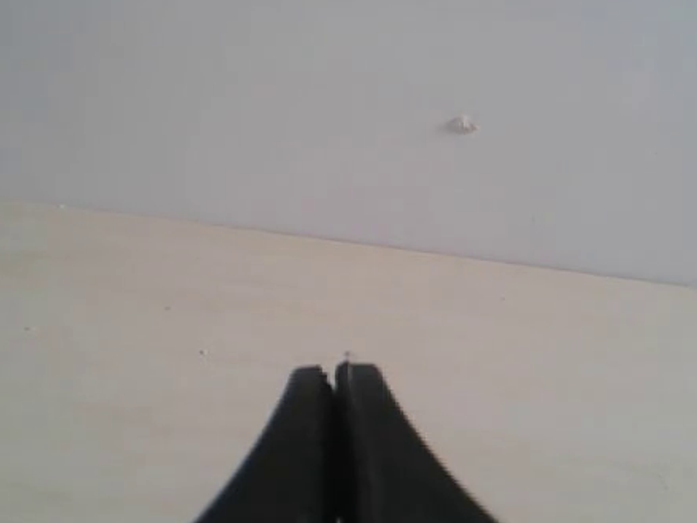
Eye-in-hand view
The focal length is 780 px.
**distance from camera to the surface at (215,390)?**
~0.480 m

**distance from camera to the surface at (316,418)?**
~0.098 m

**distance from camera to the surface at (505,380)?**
~0.545 m

